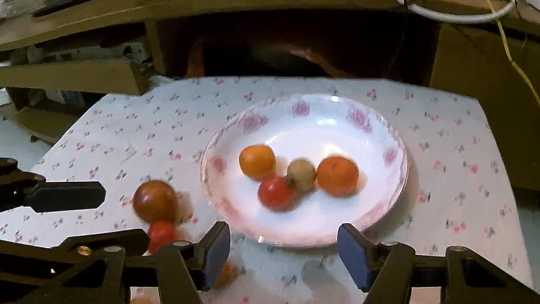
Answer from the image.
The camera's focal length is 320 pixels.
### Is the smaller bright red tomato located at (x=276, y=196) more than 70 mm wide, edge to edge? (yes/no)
No.

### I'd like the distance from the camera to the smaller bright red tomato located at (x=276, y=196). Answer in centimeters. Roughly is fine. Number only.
24

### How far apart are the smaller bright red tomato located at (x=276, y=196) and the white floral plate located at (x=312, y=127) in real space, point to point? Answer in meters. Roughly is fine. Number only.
0.11

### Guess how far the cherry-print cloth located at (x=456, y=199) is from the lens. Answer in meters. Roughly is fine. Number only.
0.25

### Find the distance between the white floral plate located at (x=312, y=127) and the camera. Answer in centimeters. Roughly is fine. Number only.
32

